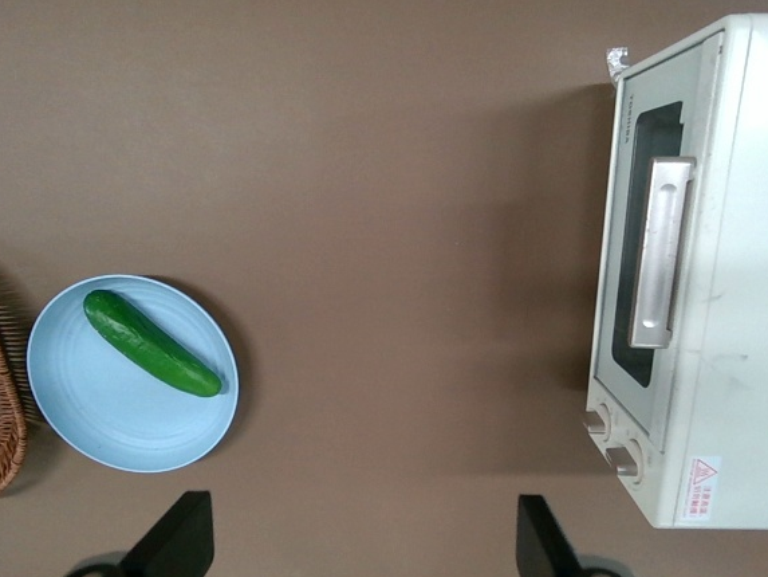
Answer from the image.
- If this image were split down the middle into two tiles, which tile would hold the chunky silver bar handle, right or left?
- Right.
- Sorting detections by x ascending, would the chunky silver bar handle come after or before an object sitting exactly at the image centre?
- After.
